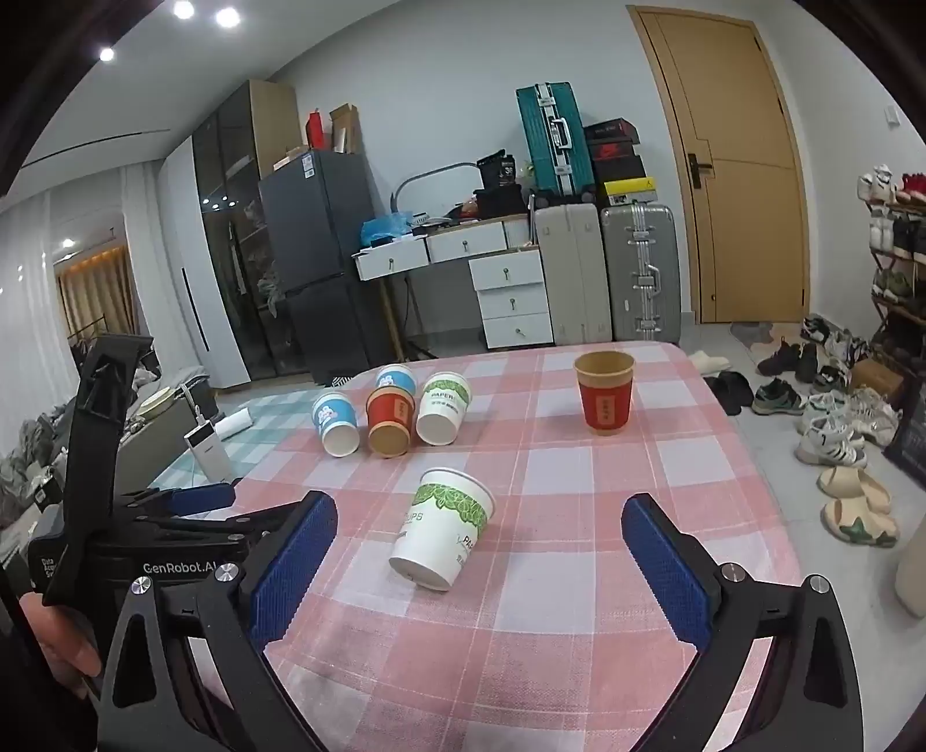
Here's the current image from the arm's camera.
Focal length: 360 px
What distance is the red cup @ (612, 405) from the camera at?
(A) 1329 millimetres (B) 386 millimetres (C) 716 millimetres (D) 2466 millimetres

(B) 386 millimetres

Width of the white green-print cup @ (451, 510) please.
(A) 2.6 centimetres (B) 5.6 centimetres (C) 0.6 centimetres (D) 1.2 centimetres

(B) 5.6 centimetres

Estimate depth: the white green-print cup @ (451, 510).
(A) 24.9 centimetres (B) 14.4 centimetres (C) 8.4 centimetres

(A) 24.9 centimetres

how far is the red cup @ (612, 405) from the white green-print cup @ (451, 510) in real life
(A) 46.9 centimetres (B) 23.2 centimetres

(B) 23.2 centimetres

